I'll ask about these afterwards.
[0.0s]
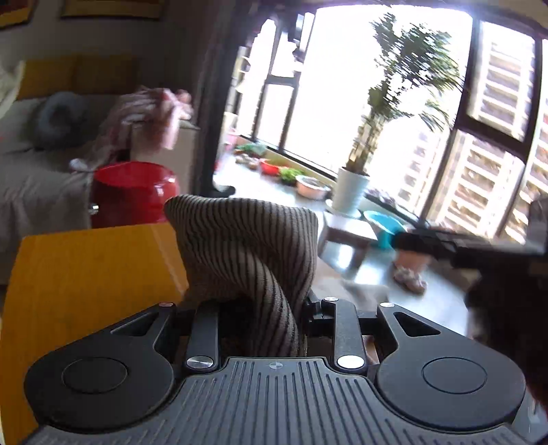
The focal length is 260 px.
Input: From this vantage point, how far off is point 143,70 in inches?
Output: 48.1 in
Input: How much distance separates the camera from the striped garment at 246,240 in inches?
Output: 4.4 in
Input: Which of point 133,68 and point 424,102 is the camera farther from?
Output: point 424,102
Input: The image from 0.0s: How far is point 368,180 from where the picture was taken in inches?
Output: 77.1 in
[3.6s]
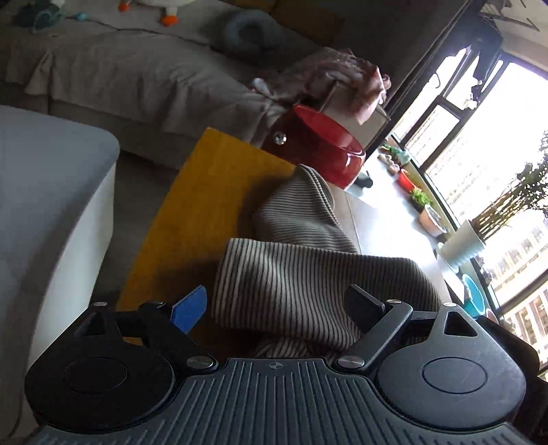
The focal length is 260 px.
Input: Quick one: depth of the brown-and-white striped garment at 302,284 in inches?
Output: 7.4 in
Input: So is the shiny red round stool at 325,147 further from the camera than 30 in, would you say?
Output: no
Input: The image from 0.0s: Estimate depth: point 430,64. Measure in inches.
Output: 57.1 in
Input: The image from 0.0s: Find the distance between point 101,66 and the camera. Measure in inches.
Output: 39.9 in
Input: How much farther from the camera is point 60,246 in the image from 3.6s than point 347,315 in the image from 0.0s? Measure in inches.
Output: 6.8 in
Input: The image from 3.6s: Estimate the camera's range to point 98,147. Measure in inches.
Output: 15.4 in
